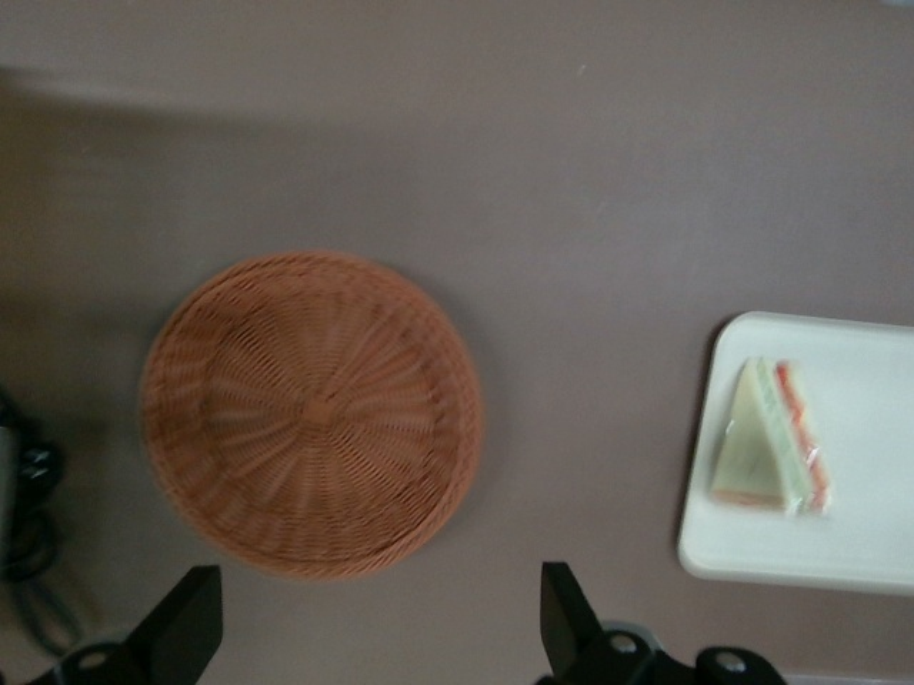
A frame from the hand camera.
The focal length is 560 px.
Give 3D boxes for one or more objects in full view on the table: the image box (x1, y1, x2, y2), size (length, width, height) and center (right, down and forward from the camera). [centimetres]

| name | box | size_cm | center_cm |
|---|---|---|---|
| brown wicker basket | [141, 253, 483, 578] | [28.3, 28.1, 5.6] | [-12.5, 6.6, 50.2] |

